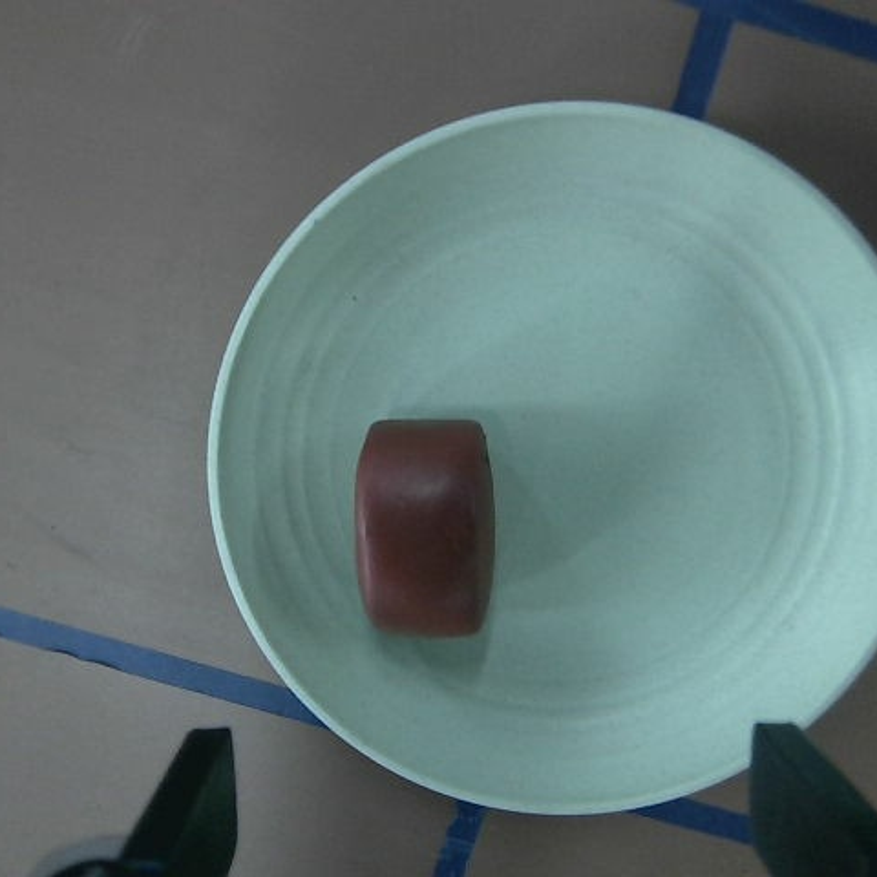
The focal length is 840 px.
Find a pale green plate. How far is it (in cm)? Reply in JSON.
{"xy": [678, 348], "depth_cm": 24.9}
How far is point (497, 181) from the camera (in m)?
0.235
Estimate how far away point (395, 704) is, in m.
0.256
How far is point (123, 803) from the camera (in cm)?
28.0
